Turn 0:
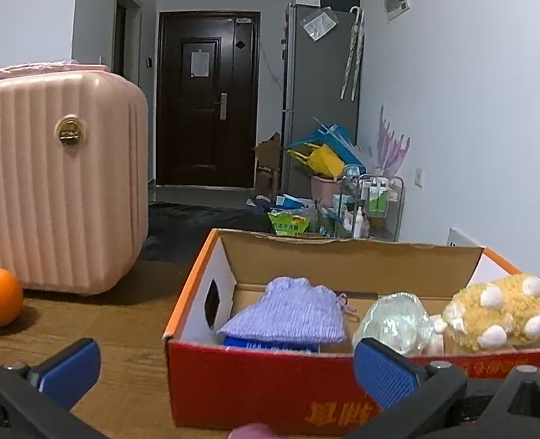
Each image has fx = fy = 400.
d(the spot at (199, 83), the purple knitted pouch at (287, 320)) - 456 cm
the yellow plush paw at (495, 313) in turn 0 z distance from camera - 26 cm
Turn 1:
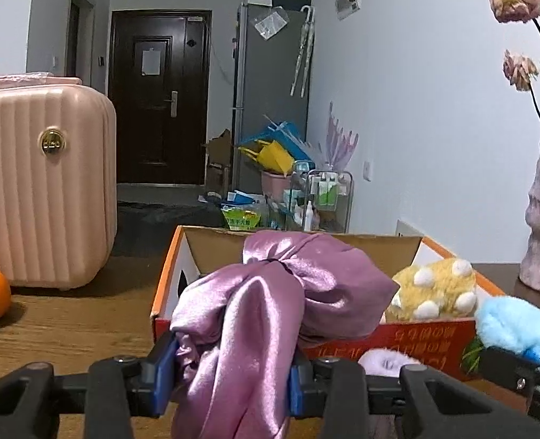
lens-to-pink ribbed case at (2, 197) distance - 36 cm
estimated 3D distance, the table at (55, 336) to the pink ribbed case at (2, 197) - 16 cm
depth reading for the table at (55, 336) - 33 cm
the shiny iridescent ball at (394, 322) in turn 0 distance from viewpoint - 29 cm
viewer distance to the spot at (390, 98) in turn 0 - 219 cm
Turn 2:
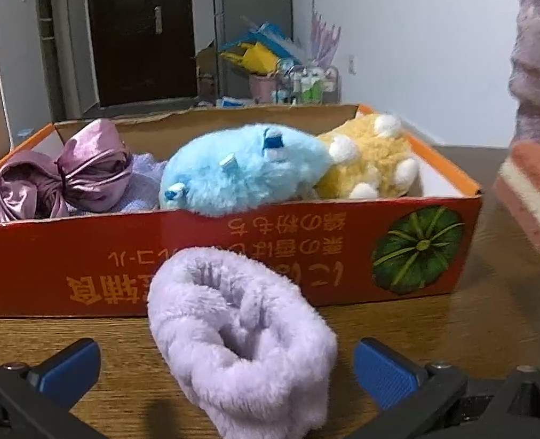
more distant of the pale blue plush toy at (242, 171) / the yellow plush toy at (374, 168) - the yellow plush toy
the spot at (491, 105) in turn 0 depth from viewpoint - 115 cm
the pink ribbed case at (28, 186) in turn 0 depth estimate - 34 cm
